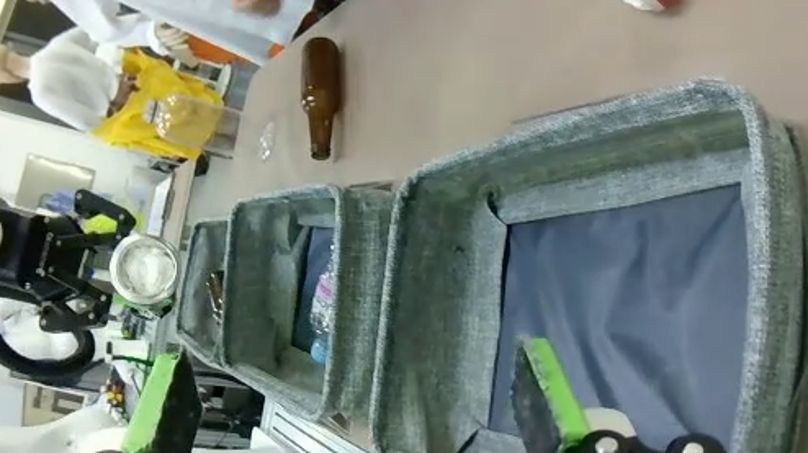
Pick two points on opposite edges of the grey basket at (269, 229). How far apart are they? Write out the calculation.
Real size ≈ 22.2 cm
Edges: (289, 408), (313, 187)
Size in the image = √((313 − 289)² + (408 − 187)²) = 222 px
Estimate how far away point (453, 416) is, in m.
0.43
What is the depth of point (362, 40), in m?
0.78
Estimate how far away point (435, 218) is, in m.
0.46
